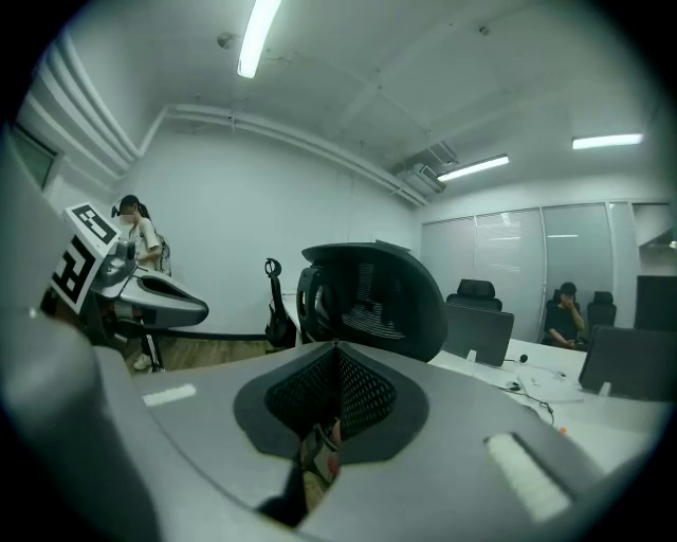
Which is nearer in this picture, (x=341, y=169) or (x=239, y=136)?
(x=239, y=136)

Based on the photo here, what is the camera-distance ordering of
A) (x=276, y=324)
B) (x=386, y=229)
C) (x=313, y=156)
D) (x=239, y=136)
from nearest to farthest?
(x=276, y=324)
(x=239, y=136)
(x=313, y=156)
(x=386, y=229)

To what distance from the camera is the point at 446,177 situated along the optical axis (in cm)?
202.3

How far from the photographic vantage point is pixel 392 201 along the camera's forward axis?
3028 millimetres

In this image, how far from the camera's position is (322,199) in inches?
91.44

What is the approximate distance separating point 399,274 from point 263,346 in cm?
219.8

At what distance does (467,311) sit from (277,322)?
138.6 cm

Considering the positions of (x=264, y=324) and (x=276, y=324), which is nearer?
(x=276, y=324)

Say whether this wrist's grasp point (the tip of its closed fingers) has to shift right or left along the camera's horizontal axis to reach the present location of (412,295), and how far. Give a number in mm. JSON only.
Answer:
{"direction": "right", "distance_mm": 103}

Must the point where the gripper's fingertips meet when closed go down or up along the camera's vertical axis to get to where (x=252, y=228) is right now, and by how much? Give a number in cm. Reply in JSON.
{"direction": "up", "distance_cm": 54.6}

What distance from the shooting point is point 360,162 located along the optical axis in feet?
7.022

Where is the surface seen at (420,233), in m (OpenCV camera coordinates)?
(1.761, -0.718, 3.208)

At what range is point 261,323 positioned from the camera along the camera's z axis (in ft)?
6.502

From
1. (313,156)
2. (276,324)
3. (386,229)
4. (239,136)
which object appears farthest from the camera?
(386,229)

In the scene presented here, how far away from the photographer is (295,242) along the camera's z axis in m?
2.162

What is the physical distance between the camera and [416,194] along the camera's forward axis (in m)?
2.801

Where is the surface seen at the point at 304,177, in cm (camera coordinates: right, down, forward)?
(-51.6, -132.4, 216.9)

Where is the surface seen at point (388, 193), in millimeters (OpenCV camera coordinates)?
(997, -1471, 2970)

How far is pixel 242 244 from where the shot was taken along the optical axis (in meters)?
1.831

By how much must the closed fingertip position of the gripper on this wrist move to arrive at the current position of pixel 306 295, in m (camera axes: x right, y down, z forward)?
(-0.044, -0.007, 0.139)

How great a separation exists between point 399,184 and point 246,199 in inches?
96.80

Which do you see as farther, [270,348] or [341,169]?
[341,169]

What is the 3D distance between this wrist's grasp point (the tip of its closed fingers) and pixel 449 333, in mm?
844

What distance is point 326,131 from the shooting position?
212.5cm

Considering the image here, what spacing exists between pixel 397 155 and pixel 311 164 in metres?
1.612

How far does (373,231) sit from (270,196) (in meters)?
1.803

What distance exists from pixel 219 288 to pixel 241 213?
98.5cm
